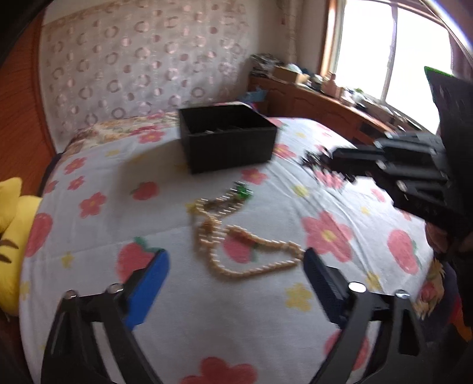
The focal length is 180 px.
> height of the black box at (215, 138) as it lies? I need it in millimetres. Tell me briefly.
It stands 57 mm high.
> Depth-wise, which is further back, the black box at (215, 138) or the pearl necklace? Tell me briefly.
That's the black box.
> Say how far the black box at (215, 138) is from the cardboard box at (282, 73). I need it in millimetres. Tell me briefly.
It's about 1868 mm.
